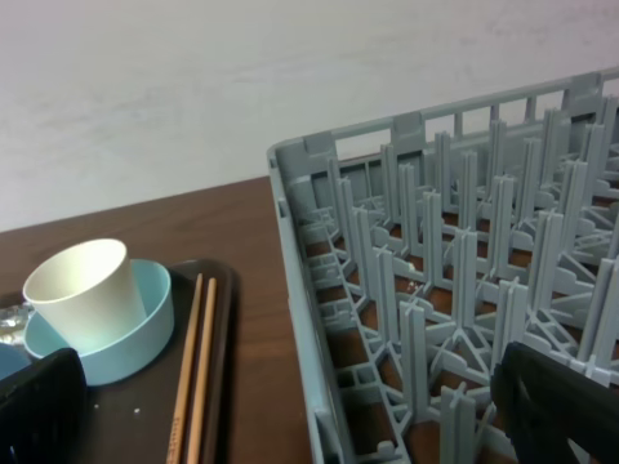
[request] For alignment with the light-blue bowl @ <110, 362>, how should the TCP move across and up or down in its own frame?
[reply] left 13.1 centimetres, down 15.0 centimetres
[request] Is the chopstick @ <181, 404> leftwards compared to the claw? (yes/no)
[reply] yes
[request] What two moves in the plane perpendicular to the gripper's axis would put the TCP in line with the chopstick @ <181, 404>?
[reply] left 7.2 centimetres, down 16.1 centimetres
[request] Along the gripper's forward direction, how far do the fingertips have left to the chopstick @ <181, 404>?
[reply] 14.2 centimetres
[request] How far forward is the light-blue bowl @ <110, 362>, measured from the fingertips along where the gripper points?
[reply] 17.1 centimetres
